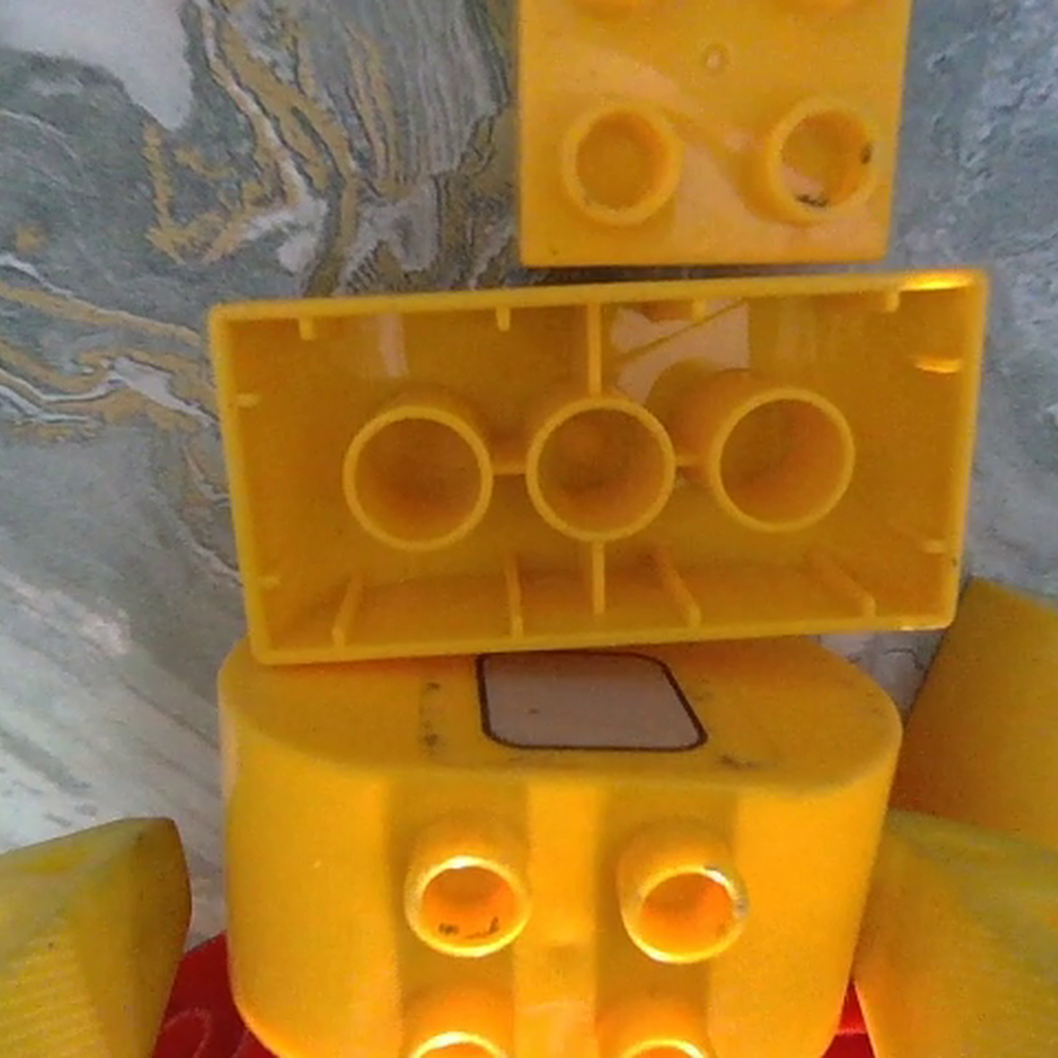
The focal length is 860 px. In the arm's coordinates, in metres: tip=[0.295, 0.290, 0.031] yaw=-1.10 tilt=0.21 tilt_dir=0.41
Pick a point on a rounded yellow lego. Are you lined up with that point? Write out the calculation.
Rounded yellow lego: at (556, 838)
Spot straight below the gripper: (513, 855)
Offset right in the picture ~ 0.003 m
Offset up in the picture ~ 0.017 m
Picture right, in the arm's axes = (cos(yaw), sin(yaw)) = (cos(-1.10), sin(-1.10)) = (0.454, -0.891)
Picture up, in the arm's axes = (-sin(yaw), cos(yaw)) = (0.891, 0.454)
Move = offset right * picture right + offset up * picture up = 0.003 * (0.454, -0.891) + 0.017 * (0.891, 0.454) = (0.017, 0.005) m
New position = tip + move = (0.295, 0.290) + (0.017, 0.005) = (0.312, 0.295) m
Distance to move = sqrt(0.017**2 + 0.005**2) = 0.018 m
Lined up (within 0.02 m)? 0.018 < 0.02, so yes
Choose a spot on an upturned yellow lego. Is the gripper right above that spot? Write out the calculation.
Upturned yellow lego: at (600, 474)
Spot straight below the gripper: (513, 855)
Offset right in the picture ~ 0.010 m
Offset up in the picture ~ 0.042 m
Picture right, in the arm's axes = (cos(yaw), sin(yaw)) = (cos(-1.10), sin(-1.10)) = (0.454, -0.891)
Picture up, in the arm's axes = (-sin(yaw), cos(yaw)) = (0.891, 0.454)
Move = offset right * picture right + offset up * picture up = 0.010 * (0.454, -0.891) + 0.042 * (0.891, 0.454) = (0.042, 0.010) m
New position = tip + move = (0.295, 0.290) + (0.042, 0.010) = (0.337, 0.300) m
Distance to move = sqrt(0.042**2 + 0.010**2) = 0.043 m
Lined up (within 0.02 m)? 0.043 >= 0.02, so no
